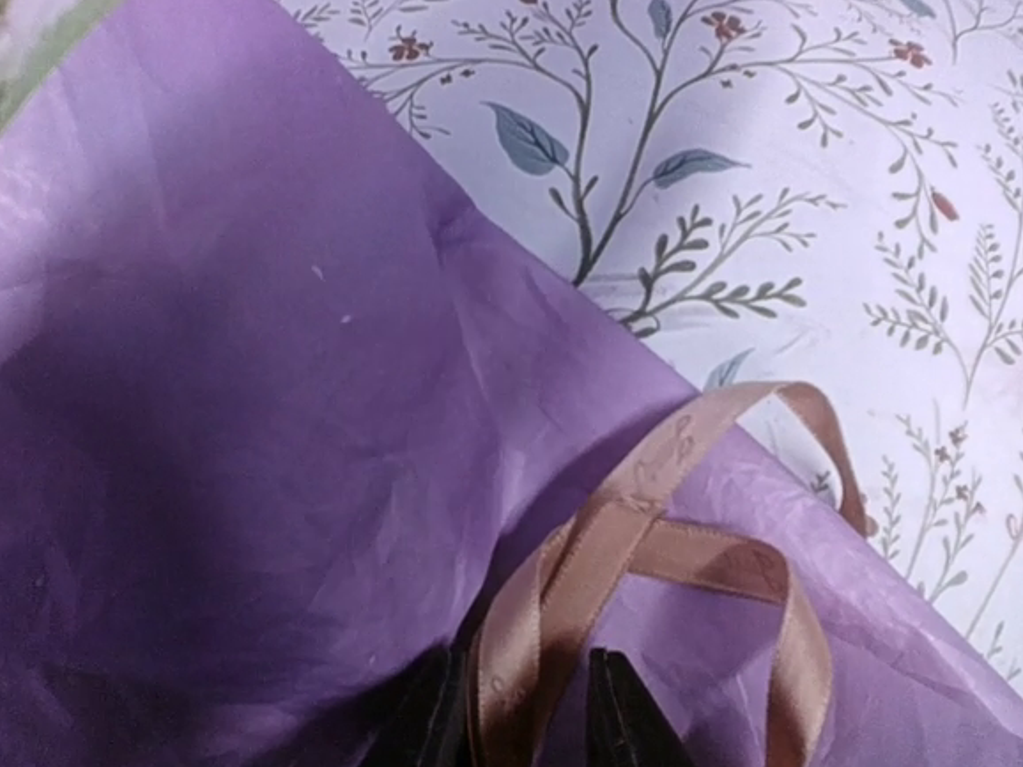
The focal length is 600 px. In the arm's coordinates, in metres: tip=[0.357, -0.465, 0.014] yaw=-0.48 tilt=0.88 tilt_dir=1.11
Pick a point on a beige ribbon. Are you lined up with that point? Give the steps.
Beige ribbon: pixel (540, 619)
Spot straight below the gripper: (527, 676)
Error right in the picture ≈ 0.003 m
Error up in the picture ≈ 0.010 m
Picture right, in the arm's axes = (cos(yaw), sin(yaw)) = (cos(-0.48), sin(-0.48)) = (0.887, -0.462)
Picture up, in the arm's axes = (-sin(yaw), cos(yaw)) = (0.462, 0.887)
Move = error right * picture right + error up * picture up = 0.003 * (0.887, -0.462) + 0.010 * (0.462, 0.887) = (0.007, 0.007) m
Target = tip + move = (0.357, -0.465) + (0.007, 0.007) = (0.364, -0.458) m
Distance to move = sqrt(0.007^2 + 0.007^2) = 0.010 m
Lined up (within 0.02 m)? 0.010 < 0.02, so yes
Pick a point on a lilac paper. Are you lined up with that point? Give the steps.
Lilac paper: pixel (273, 387)
Spot straight below the gripper: (527, 676)
Error right in the picture ≈ -0.030 m
Error up in the picture ≈ 0.035 m
Picture right, in the arm's axes = (cos(yaw), sin(yaw)) = (cos(-0.48), sin(-0.48)) = (0.887, -0.462)
Picture up, in the arm's axes = (-sin(yaw), cos(yaw)) = (0.462, 0.887)
Move = error right * picture right + error up * picture up = -0.030 * (0.887, -0.462) + 0.035 * (0.462, 0.887) = (-0.010, 0.045) m
Target = tip + move = (0.357, -0.465) + (-0.010, 0.045) = (0.347, -0.420) m
Distance to move = sqrt((-0.010)^2 + 0.045^2) = 0.046 m
Lined up (within 0.02 m)? 0.046 >= 0.02, so no
